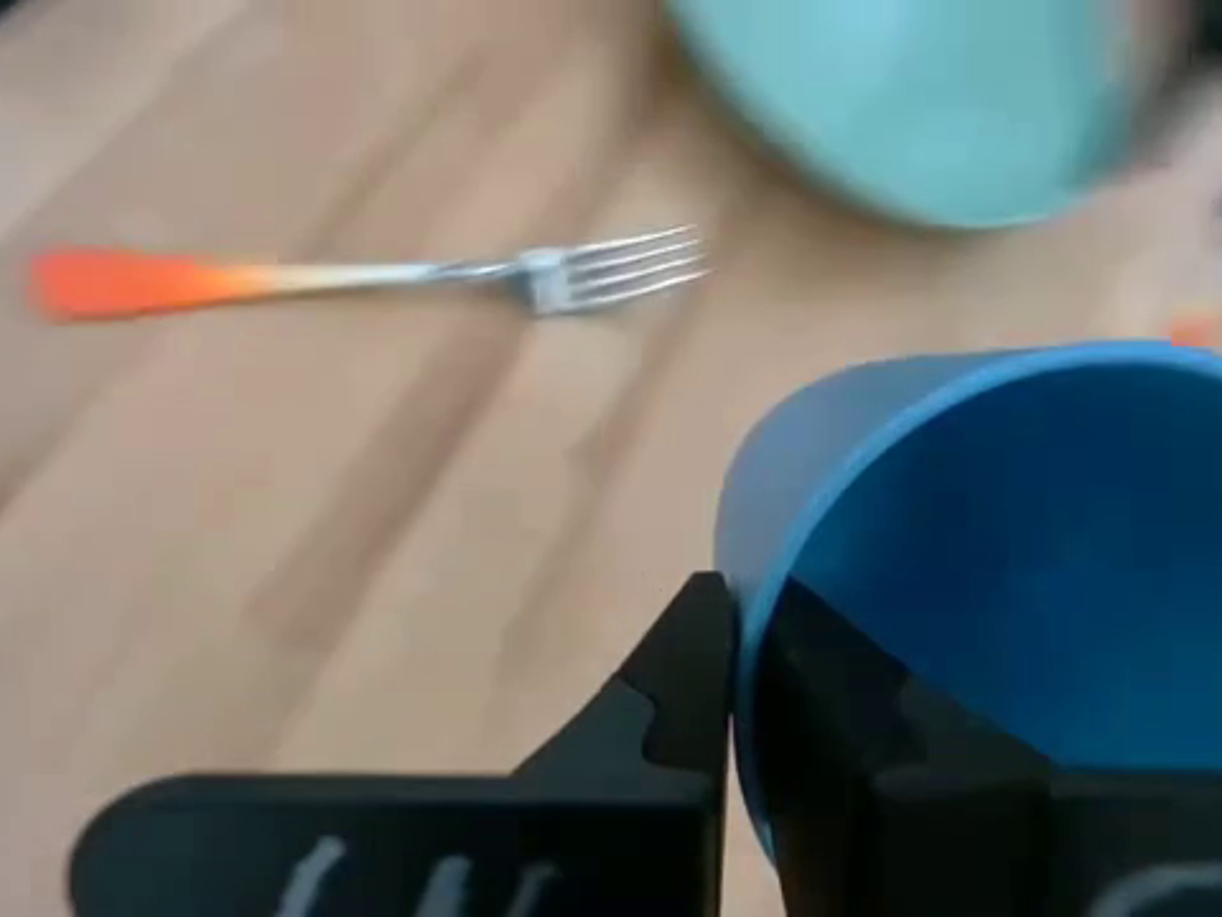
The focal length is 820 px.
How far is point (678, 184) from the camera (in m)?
0.330
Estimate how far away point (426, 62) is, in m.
0.303
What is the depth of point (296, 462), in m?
0.249
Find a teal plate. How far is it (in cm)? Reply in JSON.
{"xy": [943, 103], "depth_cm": 39.7}
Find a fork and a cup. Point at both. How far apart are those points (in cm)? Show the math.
Fork: pixel (576, 278), depth ≈ 30.0 cm
Cup: pixel (1090, 520), depth ≈ 13.2 cm
Gap across the image ≈ 12.4 cm
Depth gap = 30.0 - 13.2 = 16.8 cm
Distance = √(gap across the image² + depth gap²) = √(12.4² + 16.8²) = 20.9 cm
